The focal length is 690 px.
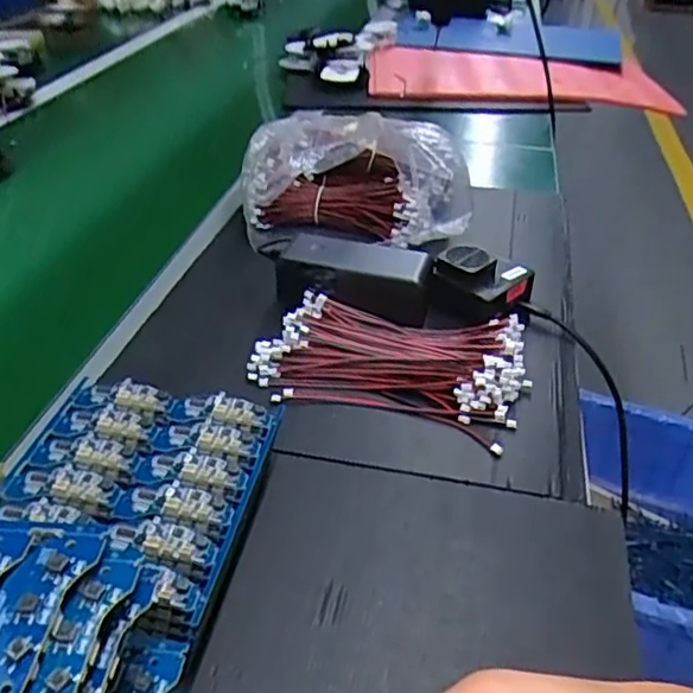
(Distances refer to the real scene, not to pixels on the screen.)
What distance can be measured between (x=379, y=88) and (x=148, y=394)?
82.7 cm

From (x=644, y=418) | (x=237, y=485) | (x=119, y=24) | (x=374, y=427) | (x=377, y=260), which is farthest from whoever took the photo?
(x=119, y=24)

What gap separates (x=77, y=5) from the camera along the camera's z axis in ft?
4.39

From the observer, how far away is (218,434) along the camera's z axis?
42.3 centimetres

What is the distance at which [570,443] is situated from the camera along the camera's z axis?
493 mm

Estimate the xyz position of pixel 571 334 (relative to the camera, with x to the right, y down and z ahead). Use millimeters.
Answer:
(191, -11, 589)

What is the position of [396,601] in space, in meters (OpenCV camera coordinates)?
(0.028, 0.142, 0.387)

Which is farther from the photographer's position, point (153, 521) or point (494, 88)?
point (494, 88)

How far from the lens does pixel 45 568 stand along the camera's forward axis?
243 millimetres

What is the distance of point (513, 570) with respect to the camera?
40.0cm

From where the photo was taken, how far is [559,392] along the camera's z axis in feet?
1.76

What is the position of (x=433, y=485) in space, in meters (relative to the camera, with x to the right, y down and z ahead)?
(0.057, 0.091, 0.453)

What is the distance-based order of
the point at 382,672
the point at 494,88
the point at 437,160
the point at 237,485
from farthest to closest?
the point at 494,88 > the point at 437,160 > the point at 237,485 > the point at 382,672

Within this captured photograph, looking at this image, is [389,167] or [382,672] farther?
[389,167]

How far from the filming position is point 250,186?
0.71 meters

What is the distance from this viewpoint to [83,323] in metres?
1.15

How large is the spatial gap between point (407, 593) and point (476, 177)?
0.74 m

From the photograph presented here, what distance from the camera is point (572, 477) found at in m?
0.46

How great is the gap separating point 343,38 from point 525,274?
2.507 ft

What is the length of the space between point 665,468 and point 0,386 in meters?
1.12

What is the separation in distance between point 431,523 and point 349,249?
0.26m

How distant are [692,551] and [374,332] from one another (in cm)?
98.1

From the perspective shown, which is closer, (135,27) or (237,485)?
(237,485)
